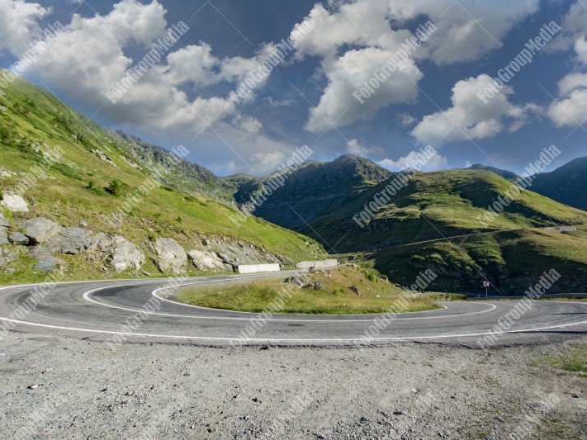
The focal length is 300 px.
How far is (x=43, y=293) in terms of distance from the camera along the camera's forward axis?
1591 cm

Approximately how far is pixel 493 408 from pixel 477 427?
0.89 metres

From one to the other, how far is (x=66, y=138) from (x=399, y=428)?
265ft

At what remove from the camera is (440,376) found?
21.1 feet

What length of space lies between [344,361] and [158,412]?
4280 mm

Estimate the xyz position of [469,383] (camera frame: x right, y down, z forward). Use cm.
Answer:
(346, 323, 606)

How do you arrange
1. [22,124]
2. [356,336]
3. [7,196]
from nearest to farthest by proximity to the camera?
[356,336], [7,196], [22,124]

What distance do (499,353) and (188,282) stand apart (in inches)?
947

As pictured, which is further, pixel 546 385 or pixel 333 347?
pixel 333 347

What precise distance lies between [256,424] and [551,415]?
451 centimetres

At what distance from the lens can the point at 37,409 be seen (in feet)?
14.4

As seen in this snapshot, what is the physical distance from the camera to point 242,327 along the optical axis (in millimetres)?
10688

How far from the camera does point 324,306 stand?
16.8m

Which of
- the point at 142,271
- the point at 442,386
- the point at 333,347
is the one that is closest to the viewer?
the point at 442,386

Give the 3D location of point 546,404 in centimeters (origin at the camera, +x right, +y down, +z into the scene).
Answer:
(420, 308, 513)

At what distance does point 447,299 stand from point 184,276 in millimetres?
35352

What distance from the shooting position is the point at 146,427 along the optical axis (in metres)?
4.09

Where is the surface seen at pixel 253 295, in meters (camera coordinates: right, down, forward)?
(-2.59, 4.83, 19.25)

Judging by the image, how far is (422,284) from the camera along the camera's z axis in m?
78.4

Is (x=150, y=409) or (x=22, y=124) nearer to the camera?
(x=150, y=409)

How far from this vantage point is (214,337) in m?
9.04

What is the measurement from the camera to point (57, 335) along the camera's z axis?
27.6ft

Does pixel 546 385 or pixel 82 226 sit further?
pixel 82 226
